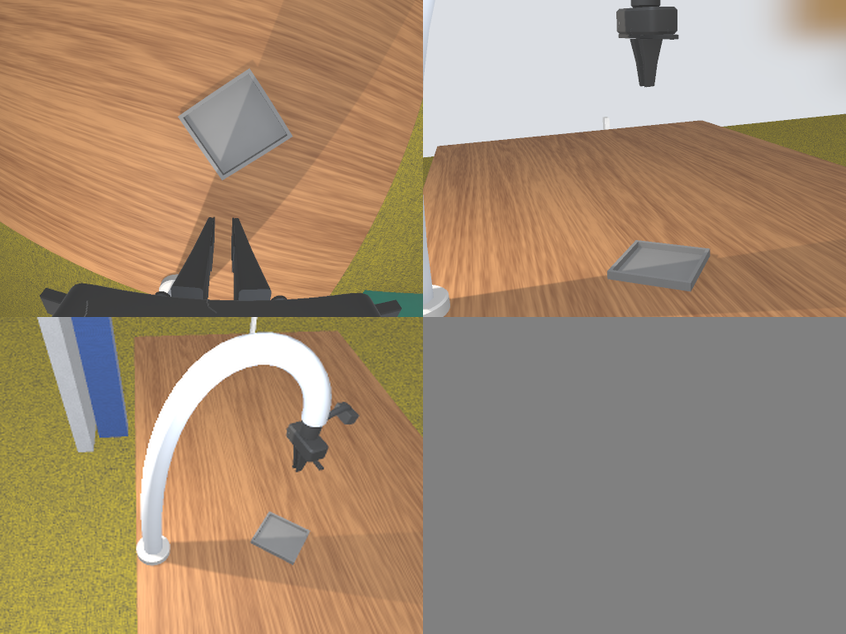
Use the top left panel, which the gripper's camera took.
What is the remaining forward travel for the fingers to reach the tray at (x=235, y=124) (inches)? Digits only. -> 11.1
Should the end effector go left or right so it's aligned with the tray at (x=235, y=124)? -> right
